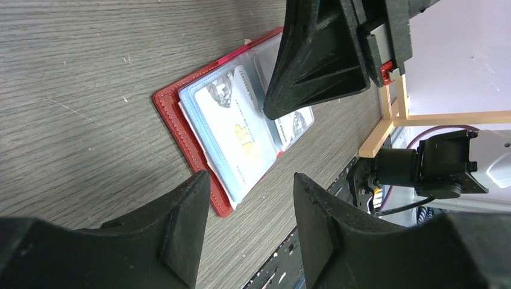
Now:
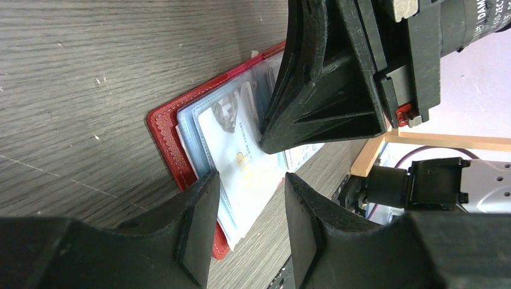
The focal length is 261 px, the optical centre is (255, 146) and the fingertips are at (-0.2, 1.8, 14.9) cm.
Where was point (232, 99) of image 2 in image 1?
[226, 79]
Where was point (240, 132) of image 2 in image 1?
[236, 108]
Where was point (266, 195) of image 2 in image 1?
[265, 159]
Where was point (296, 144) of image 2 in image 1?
[295, 108]
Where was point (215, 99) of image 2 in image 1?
[208, 80]
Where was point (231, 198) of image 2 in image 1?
[231, 165]
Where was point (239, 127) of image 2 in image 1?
[235, 104]
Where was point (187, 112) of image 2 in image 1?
[186, 91]
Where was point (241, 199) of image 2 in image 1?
[241, 164]
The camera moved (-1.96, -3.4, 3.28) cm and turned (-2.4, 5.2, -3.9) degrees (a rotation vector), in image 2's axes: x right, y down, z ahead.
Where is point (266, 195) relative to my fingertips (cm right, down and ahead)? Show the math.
In image 1: (265, 159)
Lens distortion: small
With the camera's turn undone = (265, 159) rotated by (2.4, -5.2, 3.9) degrees = (241, 148)
Disparity in y = 148 − 195 = -47 px
Pixels from centre = 148 − 146 = 2 px
Depth = (focal length × move down − pixels from centre × move ahead) ÷ disparity = (261 × (-3.4) − 2 × 3.28) ÷ (-47) = (-887.4 − 6.56) ÷ (-47) = -893.96 ÷ (-47) = 19.0 cm
Right of the camera = (x − centre x) × depth ÷ focal length = (266 − 255) × 19.0 ÷ 261 = 0.8 cm
Down from the camera = (y − centre y) × depth ÷ focal length = (195 − 146) × 19.0 ÷ 261 = 3.6 cm
From the fingertips = (right, down, depth) − fingertips = (0.8, 3.6, 19.0) − (-0.2, 1.8, 14.9) = (1.0, 1.8, 4.1) cm
Would closing now pinch that exact spot? no
